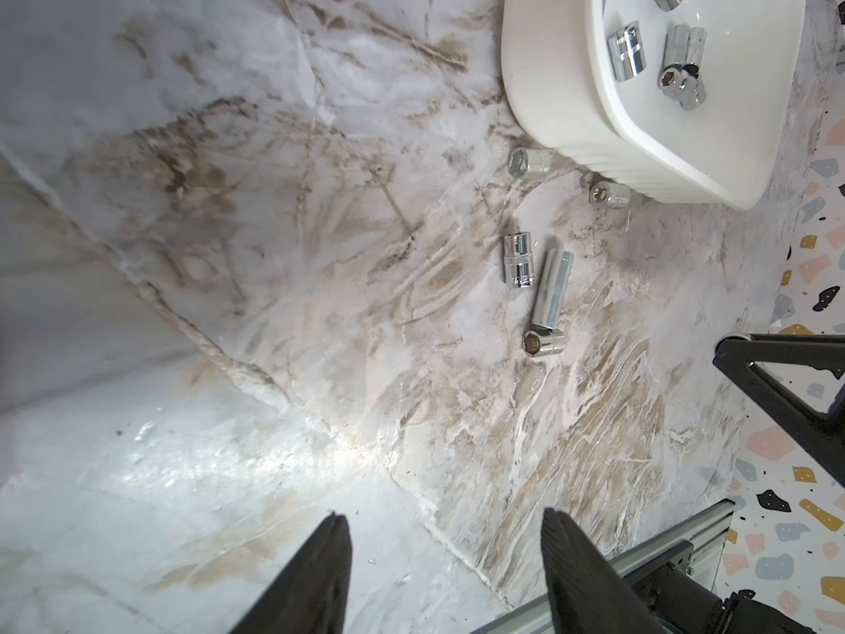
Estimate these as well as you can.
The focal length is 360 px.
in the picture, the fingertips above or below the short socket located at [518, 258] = below
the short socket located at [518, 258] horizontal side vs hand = right
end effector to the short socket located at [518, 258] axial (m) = 0.136
